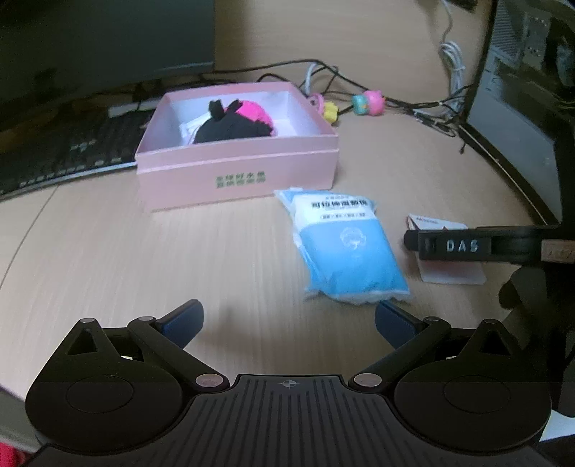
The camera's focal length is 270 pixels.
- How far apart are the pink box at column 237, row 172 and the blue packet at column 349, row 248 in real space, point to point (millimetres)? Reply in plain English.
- Around 130mm.
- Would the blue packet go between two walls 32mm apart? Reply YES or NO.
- NO
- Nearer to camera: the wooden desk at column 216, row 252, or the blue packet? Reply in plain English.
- Going with the blue packet.
